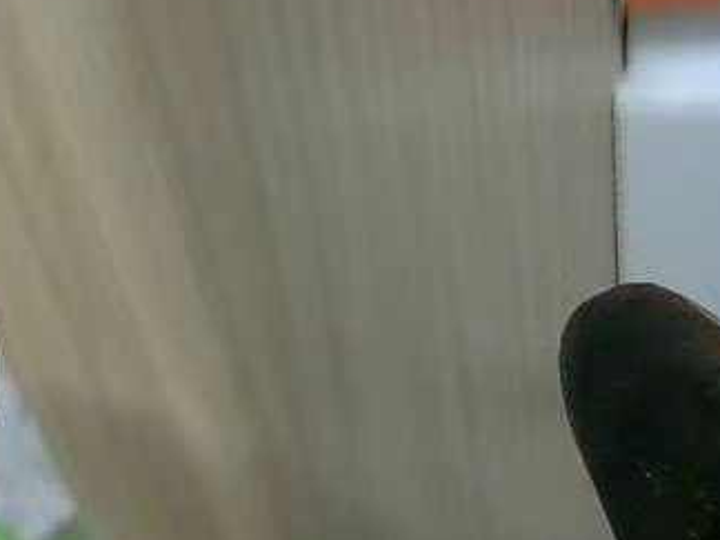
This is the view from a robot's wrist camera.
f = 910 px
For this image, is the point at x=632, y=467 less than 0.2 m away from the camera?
Yes.
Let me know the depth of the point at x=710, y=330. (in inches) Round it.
Somewhere near 4 in.
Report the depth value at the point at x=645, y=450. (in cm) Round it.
It's roughly 9 cm from the lens.
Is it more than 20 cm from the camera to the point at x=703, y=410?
No.
